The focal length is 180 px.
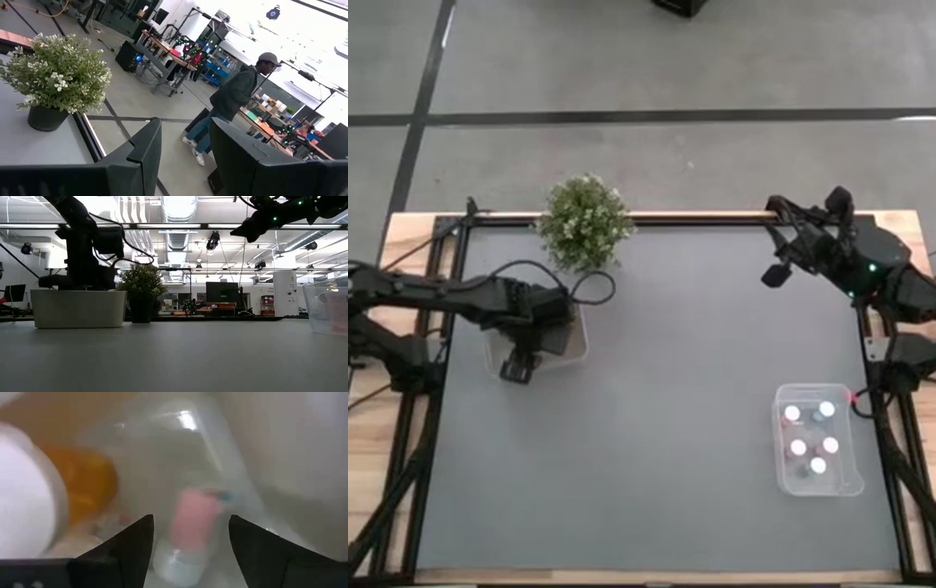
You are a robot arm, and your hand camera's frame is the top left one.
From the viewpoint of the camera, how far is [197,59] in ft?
11.707

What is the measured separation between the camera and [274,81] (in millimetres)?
3860

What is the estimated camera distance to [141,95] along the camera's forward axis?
2.982 meters

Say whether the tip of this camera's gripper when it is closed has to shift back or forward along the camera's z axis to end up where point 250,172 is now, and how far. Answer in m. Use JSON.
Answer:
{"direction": "back", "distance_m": 0.047}

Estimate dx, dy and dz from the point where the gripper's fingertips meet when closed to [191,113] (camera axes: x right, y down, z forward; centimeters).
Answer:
(40.1, 34.9, 364.3)

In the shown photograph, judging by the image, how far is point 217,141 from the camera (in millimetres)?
92

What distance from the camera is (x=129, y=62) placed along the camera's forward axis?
340.9cm

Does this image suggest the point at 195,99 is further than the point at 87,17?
Yes

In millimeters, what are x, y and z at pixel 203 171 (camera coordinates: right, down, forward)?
(400, 962, 2243)

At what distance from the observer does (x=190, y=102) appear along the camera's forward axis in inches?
169.34

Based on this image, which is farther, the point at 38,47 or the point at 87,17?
the point at 87,17

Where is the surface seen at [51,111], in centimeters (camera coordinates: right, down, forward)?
(-24.7, 3.2, 35.6)

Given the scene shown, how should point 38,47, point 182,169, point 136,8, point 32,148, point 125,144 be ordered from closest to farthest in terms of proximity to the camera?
point 125,144 → point 38,47 → point 32,148 → point 182,169 → point 136,8

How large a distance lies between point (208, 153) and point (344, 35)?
11.117ft

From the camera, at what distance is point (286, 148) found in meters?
2.530

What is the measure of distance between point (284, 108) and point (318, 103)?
1.996ft

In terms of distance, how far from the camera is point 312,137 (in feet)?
9.406

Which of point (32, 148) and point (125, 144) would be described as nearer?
point (125, 144)

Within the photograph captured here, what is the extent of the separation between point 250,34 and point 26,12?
15.103 feet

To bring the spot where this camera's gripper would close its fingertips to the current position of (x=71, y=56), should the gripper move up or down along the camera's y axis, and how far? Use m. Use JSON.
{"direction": "up", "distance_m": 0.090}

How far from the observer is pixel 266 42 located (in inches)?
166.20

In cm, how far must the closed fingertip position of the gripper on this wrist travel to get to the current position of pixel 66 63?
30.5

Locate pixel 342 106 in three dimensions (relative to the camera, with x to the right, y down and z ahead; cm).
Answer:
(310.2, 19.0, 319.8)

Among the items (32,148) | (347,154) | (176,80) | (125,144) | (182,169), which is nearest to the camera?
(125,144)

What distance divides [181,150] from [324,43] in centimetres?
362.9

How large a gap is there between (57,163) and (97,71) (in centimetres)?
20.2

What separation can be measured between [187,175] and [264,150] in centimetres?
213.4
